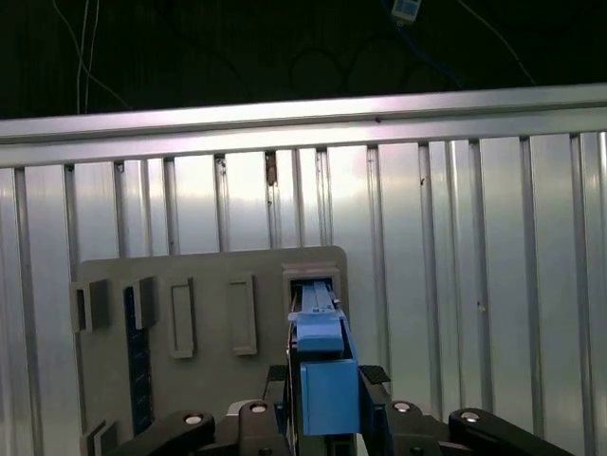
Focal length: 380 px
What's the spatial distance between point (134, 225) and point (561, 137)? [inches] Format: JSON
Answer: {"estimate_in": 13.5}
From where the camera sits, does point (134, 225) lie nearer than point (410, 88)? Format: JSON
Answer: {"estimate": true}
closer to camera: point (492, 218) or point (162, 101)? Format: JSON
Answer: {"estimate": "point (492, 218)"}
Estimate the distance that separates point (410, 88) and point (162, 101). [inches] Format: JSON
Answer: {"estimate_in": 29.3}
What's the camera's distance to point (108, 363)? [inches] Format: JSON
Answer: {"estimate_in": 11.3}
